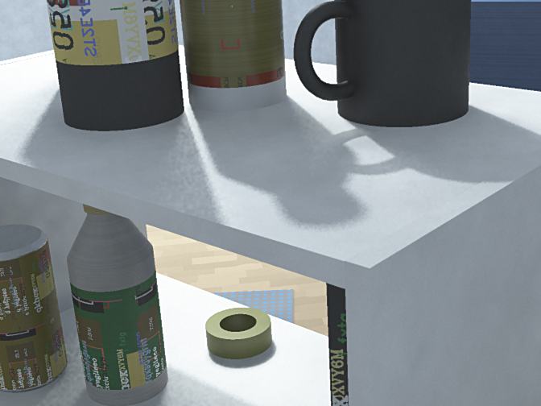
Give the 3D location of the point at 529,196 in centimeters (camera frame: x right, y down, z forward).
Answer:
(12.6, -0.3, 42.4)

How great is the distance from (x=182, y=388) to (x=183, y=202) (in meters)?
0.328

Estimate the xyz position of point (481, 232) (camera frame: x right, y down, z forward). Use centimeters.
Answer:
(9.5, 1.3, 39.3)

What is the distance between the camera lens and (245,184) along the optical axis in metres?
0.427

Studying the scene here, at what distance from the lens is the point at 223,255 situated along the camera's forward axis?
0.965 m

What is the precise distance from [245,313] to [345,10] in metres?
0.353

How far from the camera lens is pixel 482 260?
40.0 centimetres

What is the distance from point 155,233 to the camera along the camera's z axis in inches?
40.80

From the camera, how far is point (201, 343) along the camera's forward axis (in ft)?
2.510

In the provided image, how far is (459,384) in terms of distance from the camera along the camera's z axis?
408 mm

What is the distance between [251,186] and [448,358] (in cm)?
12.2

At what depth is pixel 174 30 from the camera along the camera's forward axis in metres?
0.538

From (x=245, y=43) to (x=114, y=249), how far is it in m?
0.194

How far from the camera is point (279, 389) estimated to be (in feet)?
2.266

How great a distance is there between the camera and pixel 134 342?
2.186 feet

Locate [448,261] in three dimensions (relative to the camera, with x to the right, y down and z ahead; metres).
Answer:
(0.077, 0.025, 0.376)
